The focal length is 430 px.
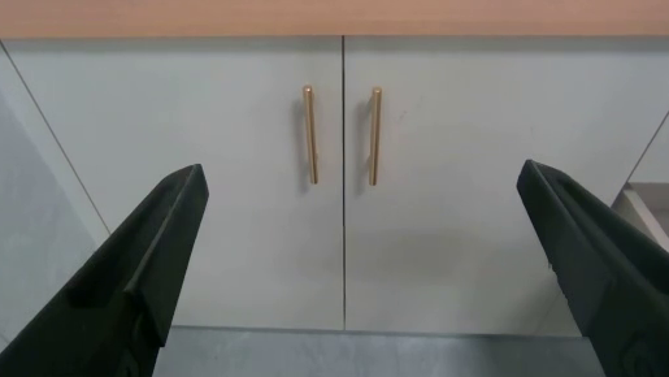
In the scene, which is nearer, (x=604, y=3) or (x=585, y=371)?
(x=604, y=3)

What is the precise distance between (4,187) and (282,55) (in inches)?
16.76

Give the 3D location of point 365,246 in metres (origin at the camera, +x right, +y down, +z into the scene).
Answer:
(0.055, 0.104, 0.767)

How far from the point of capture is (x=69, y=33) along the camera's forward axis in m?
0.493

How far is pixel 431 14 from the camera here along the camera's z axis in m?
0.482

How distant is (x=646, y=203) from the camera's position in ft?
2.306

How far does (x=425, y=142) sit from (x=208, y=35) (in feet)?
1.025

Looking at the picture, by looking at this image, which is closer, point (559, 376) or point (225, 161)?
point (225, 161)

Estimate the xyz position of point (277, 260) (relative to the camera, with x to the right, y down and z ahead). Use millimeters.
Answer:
(-109, 136, 805)

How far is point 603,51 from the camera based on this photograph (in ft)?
1.624

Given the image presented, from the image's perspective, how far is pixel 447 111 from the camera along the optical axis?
56.0 cm

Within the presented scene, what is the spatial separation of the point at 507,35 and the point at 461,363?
0.835 metres

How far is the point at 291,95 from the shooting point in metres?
0.552

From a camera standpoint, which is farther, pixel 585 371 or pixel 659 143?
pixel 585 371

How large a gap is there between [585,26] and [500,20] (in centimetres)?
9.3

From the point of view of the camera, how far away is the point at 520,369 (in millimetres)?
1022

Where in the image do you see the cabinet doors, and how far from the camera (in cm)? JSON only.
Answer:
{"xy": [342, 203], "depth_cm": 69.2}

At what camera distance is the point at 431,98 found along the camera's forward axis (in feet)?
1.800
